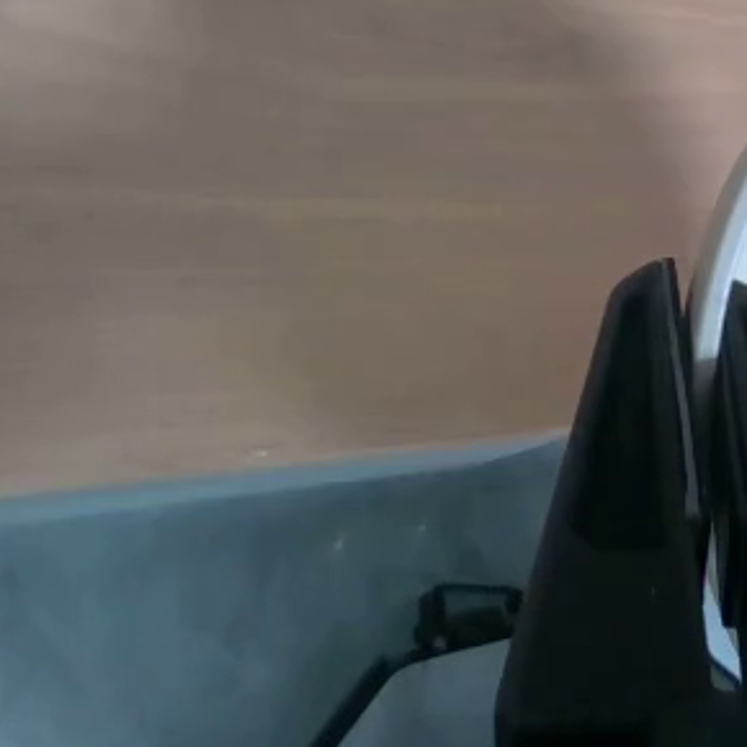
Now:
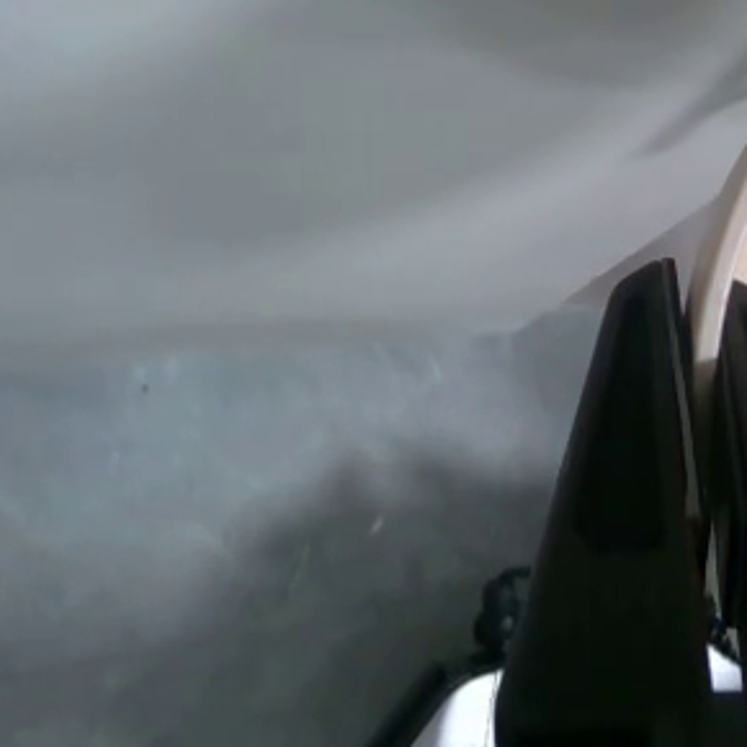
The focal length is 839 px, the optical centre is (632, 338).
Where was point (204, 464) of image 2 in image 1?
[198, 503]
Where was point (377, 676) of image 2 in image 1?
[341, 675]
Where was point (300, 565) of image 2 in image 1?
[277, 584]
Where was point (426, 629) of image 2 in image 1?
[382, 636]
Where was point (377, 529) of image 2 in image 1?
[341, 553]
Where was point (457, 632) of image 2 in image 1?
[408, 638]
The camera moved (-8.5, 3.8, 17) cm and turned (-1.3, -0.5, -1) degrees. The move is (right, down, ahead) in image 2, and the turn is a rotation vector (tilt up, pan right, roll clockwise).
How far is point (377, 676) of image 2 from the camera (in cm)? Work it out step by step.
In image 1: (341, 675)
Lens distortion: small
Corrected for the turn = (341, 675) rotated by (1.3, 0.5, 1) degrees = (346, 647)
Disparity in x = 346 − 377 = -31 px
Pixels from centre = 346 − 632 = -286 px
Depth = (focal length × move right − pixels from centre × move ahead) / disparity = (839 × (-8.5) − (-286) × 17) / (-31) = (-7131.5 − (-4862)) / (-31) = -2269.5 / (-31) = 73.2 cm
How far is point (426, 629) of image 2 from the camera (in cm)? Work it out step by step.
In image 1: (382, 636)
Lens distortion: small
Corrected for the turn = (382, 636) rotated by (1.3, 0.5, 1) degrees = (387, 610)
Disparity in x = 387 − 426 = -39 px
Pixels from centre = 387 − 632 = -245 px
Depth = (focal length × move right − pixels from centre × move ahead) / disparity = (839 × (-8.5) − (-245) × 17) / (-39) = (-7131.5 − (-4165)) / (-39) = -2966.5 / (-39) = 76.1 cm
